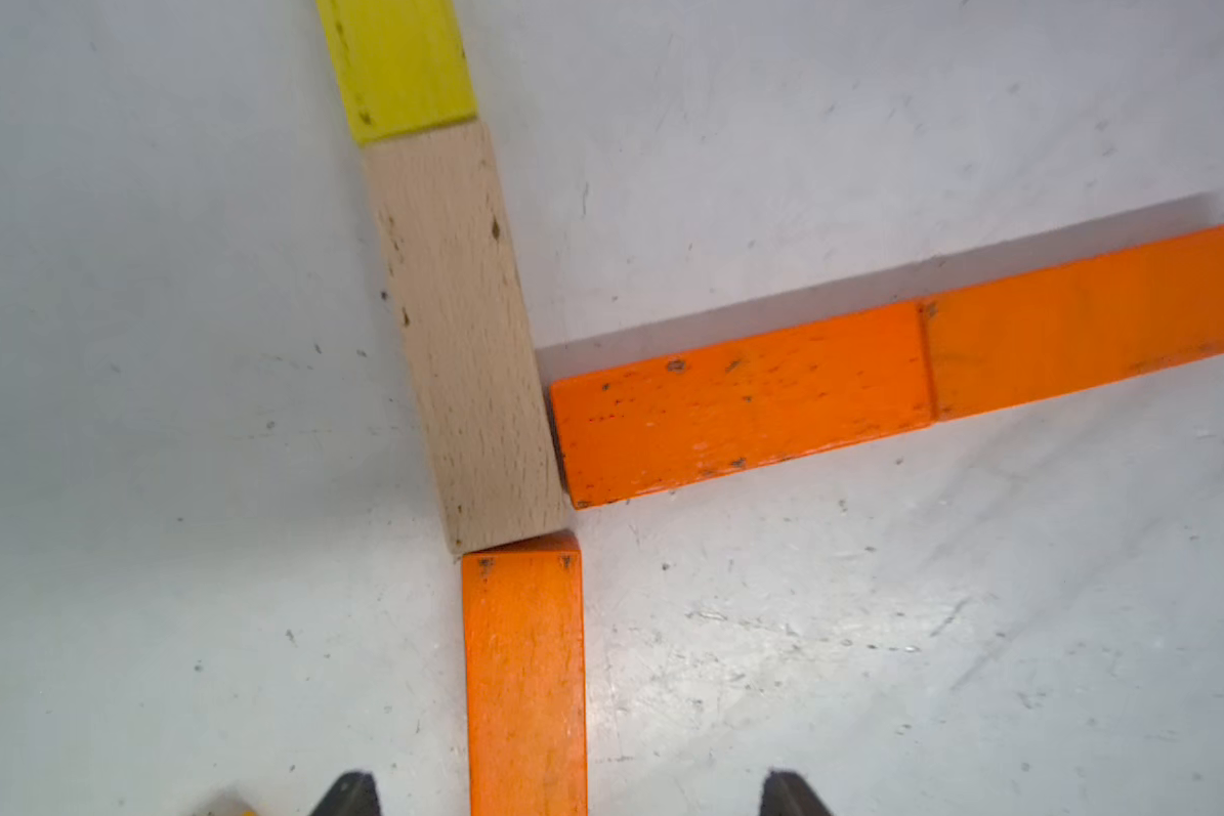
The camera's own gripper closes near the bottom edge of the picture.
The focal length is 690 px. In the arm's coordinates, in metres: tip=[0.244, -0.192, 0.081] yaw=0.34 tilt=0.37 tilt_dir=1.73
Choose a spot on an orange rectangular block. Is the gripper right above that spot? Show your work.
Orange rectangular block: at (516, 583)
Where the gripper would land: (534, 614)
Error right in the picture ~ -0.004 m
Error up in the picture ~ 0.008 m
Picture right, in the arm's axes = (cos(yaw), sin(yaw)) = (cos(0.34), sin(0.34)) = (0.943, 0.333)
Picture up, in the arm's axes = (-sin(yaw), cos(yaw)) = (-0.333, 0.943)
Move = error right * picture right + error up * picture up = -0.004 * (0.943, 0.333) + 0.008 * (-0.333, 0.943) = (-0.006, 0.006) m
Target = tip + move = (0.244, -0.192) + (-0.006, 0.006) = (0.238, -0.186) m
Length of the move = sqrt((-0.006)**2 + 0.006**2) = 0.008 m
Lined up (within 0.02 m)? 0.008 < 0.02, so yes
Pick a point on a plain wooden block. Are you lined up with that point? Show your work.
Plain wooden block: at (434, 177)
Where the gripper would land: (534, 614)
Error right in the picture ~ -0.020 m
Error up in the picture ~ 0.092 m
Picture right, in the arm's axes = (cos(yaw), sin(yaw)) = (cos(0.34), sin(0.34)) = (0.943, 0.333)
Picture up, in the arm's axes = (-sin(yaw), cos(yaw)) = (-0.333, 0.943)
Move = error right * picture right + error up * picture up = -0.020 * (0.943, 0.333) + 0.092 * (-0.333, 0.943) = (-0.049, 0.080) m
Target = tip + move = (0.244, -0.192) + (-0.049, 0.080) = (0.195, -0.112) m
Length of the move = sqrt((-0.049)**2 + 0.080**2) = 0.094 m
Lined up (within 0.02 m)? 0.094 >= 0.02, so no
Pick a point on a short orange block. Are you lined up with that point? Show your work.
Short orange block: at (708, 413)
Where the gripper would land: (534, 614)
Error right in the picture ~ 0.040 m
Error up in the picture ~ 0.044 m
Picture right, in the arm's axes = (cos(yaw), sin(yaw)) = (cos(0.34), sin(0.34)) = (0.943, 0.333)
Picture up, in the arm's axes = (-sin(yaw), cos(yaw)) = (-0.333, 0.943)
Move = error right * picture right + error up * picture up = 0.040 * (0.943, 0.333) + 0.044 * (-0.333, 0.943) = (0.023, 0.055) m
Target = tip + move = (0.244, -0.192) + (0.023, 0.055) = (0.267, -0.137) m
Length of the move = sqrt(0.023**2 + 0.055**2) = 0.060 m
Lined up (within 0.02 m)? 0.060 >= 0.02, so no
